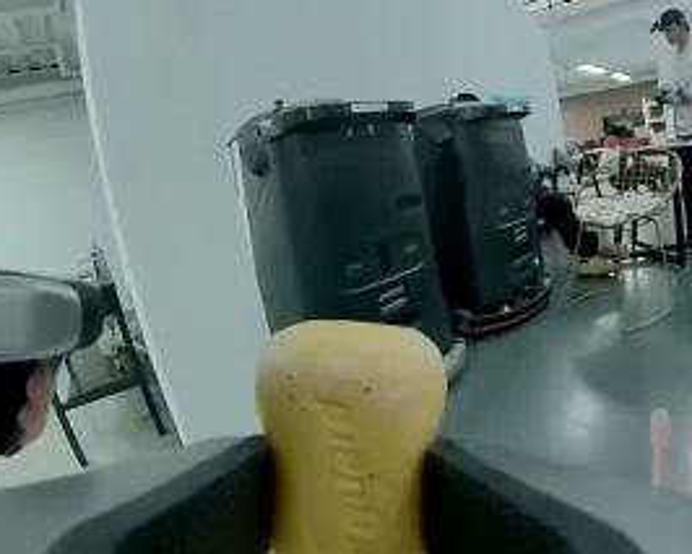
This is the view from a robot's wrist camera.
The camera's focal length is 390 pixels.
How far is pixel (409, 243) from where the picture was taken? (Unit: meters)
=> Around 1.26 metres
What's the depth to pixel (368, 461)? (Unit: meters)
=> Around 0.09 metres
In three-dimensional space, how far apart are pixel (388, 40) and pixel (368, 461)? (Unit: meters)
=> Around 2.29 metres
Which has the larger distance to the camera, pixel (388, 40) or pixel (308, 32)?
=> Pixel (388, 40)
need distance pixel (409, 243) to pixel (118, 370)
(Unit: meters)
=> Around 1.74 metres
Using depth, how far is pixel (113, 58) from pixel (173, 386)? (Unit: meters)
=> Around 0.63 metres
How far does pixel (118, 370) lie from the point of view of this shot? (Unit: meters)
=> Around 1.97 metres
